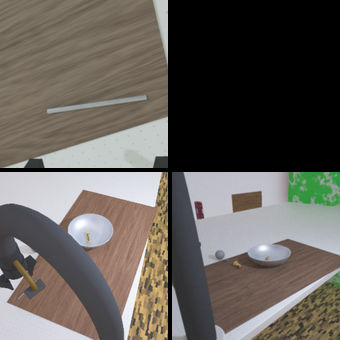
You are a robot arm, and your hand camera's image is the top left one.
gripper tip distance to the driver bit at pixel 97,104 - 4.6 cm
